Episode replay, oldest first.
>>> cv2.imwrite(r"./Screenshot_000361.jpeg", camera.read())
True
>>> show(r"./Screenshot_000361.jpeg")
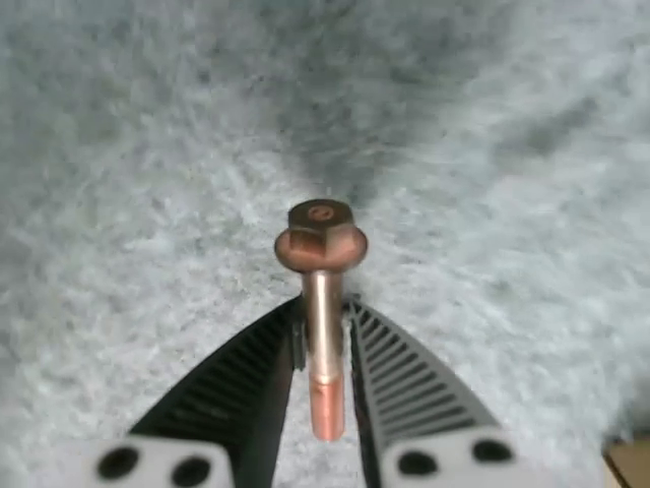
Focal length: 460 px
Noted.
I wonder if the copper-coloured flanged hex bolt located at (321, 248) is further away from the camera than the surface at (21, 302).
no
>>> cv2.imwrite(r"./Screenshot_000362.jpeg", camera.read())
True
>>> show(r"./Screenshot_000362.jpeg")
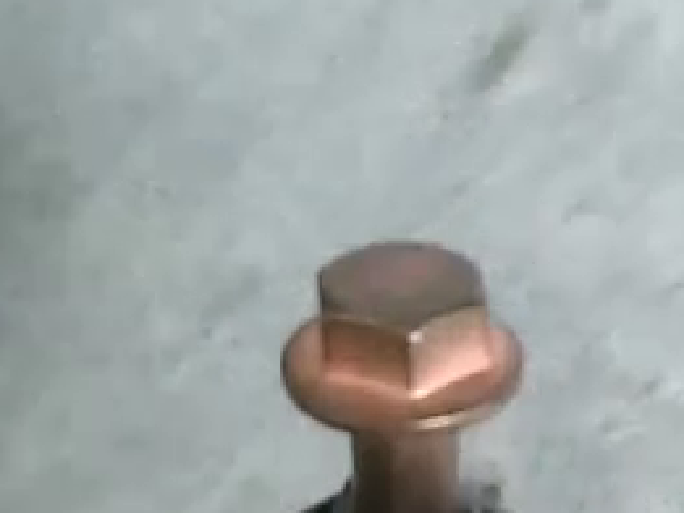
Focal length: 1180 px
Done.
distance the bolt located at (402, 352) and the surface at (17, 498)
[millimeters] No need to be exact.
roughly 179 millimeters
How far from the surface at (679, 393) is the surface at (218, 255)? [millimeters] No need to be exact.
roughly 123 millimeters
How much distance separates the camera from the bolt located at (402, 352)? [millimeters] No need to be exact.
roughly 100 millimeters
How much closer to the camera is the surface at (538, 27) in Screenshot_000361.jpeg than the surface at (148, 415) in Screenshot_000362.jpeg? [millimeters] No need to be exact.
152 millimeters
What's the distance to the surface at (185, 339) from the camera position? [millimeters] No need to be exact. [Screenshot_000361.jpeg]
roughly 161 millimeters
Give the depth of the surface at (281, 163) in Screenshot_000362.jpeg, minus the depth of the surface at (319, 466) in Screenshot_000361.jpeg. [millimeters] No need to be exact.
121 millimeters
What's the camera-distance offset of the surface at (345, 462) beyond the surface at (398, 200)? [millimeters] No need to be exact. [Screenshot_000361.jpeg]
roughly 44 millimeters
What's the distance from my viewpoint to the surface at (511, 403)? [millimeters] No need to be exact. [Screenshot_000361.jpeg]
roughly 170 millimeters
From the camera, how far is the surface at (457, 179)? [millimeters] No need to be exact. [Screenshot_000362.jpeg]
roughly 314 millimeters
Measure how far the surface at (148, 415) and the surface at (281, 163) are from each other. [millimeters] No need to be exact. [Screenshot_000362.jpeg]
roughly 75 millimeters
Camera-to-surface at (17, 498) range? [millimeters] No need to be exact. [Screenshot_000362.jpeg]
roughly 257 millimeters
